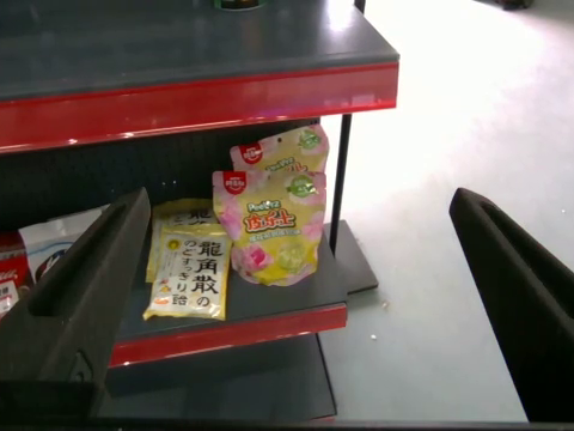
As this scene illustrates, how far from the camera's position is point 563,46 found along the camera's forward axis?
8.149ft

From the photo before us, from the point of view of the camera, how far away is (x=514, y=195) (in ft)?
5.631

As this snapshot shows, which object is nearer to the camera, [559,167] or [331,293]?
[331,293]

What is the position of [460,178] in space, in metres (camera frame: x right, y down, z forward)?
(0.756, -0.158, 1.756)

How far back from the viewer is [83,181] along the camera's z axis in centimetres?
74.9

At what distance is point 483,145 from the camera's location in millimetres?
1903

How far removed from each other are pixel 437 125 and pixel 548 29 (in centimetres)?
136.9

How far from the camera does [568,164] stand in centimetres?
184.5

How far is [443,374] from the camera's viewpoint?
119.7 centimetres

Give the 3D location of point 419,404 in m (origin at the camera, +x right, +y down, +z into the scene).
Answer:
(0.374, 0.535, 1.136)

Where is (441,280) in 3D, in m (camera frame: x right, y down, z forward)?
(0.542, 0.230, 1.410)

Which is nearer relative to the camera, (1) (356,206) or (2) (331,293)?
(2) (331,293)

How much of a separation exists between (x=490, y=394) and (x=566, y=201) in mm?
976

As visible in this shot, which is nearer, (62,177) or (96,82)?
(96,82)

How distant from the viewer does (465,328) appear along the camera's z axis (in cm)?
129.6

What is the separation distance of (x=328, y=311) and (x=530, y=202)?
4.636ft

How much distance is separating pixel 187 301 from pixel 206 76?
41.6 cm

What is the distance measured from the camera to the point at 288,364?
3.325 ft

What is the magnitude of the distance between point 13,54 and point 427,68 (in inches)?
90.46

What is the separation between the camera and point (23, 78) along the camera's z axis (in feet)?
1.045

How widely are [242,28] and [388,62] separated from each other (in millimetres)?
153

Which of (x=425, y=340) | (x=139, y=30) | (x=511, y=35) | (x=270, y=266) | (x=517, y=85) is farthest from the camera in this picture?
(x=511, y=35)

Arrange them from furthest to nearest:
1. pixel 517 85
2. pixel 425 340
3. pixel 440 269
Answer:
1. pixel 517 85
2. pixel 440 269
3. pixel 425 340
